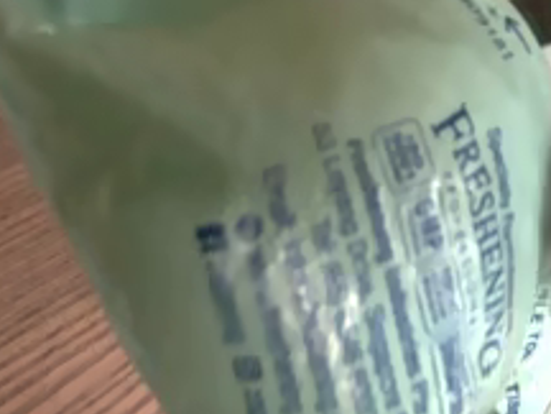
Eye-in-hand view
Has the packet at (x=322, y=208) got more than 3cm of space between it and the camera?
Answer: Yes.
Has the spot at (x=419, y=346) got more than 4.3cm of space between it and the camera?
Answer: Yes.
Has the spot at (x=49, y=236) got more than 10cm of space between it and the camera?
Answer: Yes.
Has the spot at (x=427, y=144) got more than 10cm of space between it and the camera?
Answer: No.
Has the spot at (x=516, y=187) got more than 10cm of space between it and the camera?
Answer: No.
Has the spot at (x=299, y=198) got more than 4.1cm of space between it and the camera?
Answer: Yes.
